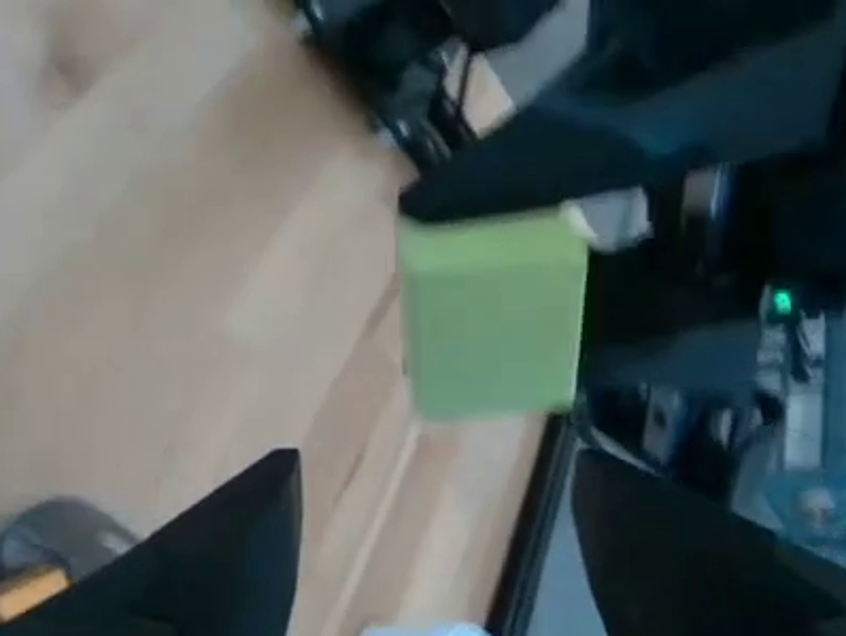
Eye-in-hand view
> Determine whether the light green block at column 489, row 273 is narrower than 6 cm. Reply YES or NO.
YES.
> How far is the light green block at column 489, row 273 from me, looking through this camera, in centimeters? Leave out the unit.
11.6
